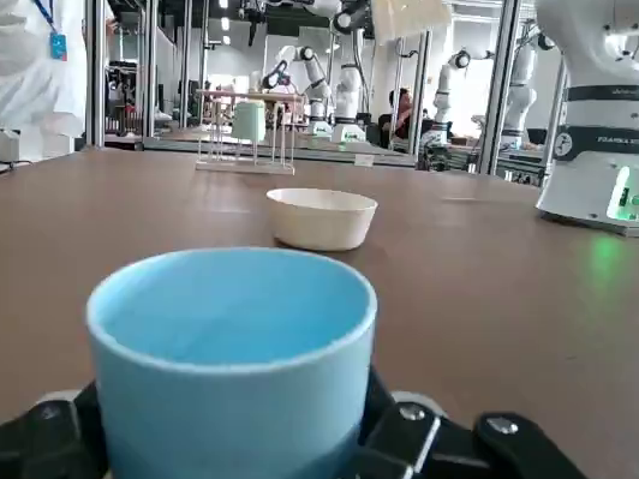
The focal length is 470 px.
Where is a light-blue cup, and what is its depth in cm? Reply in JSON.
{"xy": [233, 352], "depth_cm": 15.0}
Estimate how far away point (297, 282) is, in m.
0.146
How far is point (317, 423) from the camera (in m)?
0.091
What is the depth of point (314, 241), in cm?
46.3
